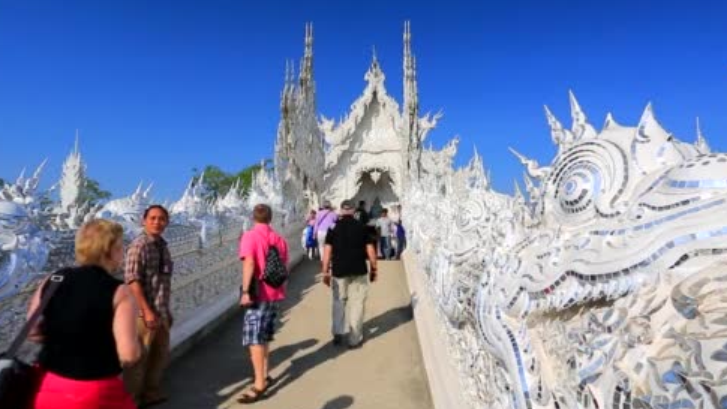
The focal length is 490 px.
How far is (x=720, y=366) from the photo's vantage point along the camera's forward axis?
2.74 ft

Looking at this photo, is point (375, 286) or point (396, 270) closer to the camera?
point (375, 286)

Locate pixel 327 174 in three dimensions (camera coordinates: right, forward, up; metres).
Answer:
(-1.77, 24.00, 1.47)

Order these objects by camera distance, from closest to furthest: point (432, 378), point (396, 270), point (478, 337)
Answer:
point (478, 337), point (432, 378), point (396, 270)

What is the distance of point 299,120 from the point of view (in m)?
20.0

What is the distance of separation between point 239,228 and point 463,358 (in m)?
5.82

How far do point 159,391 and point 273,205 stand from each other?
868cm

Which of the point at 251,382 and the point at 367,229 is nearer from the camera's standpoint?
the point at 251,382

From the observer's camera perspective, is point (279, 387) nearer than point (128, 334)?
No

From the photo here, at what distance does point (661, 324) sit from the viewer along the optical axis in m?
1.04

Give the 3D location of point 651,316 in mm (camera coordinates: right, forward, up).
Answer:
(643, 1083, -252)

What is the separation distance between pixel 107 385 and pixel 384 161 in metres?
22.7

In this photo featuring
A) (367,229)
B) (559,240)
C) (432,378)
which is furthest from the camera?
(367,229)

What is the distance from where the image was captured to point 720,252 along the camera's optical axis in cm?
115

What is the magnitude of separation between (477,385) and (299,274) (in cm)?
786

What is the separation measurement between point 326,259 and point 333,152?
739 inches

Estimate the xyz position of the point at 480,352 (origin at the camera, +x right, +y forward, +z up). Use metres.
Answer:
(0.59, 2.44, -0.75)

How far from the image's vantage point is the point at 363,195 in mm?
26600

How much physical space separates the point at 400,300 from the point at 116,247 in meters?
5.97

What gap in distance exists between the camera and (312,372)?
449cm

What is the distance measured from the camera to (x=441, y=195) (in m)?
7.82

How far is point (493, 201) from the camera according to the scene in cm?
367

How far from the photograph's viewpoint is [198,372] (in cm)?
447
